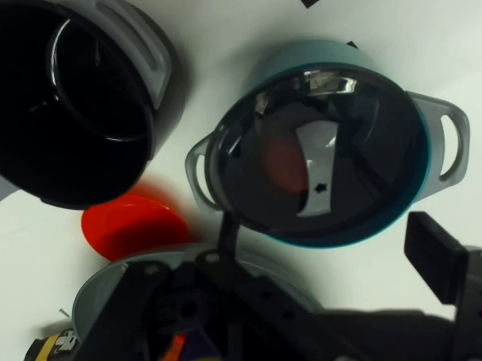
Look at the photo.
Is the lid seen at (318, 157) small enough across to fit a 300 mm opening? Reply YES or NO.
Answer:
YES
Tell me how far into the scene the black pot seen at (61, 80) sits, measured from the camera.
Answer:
around 264 mm
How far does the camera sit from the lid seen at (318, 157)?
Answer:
around 185 mm
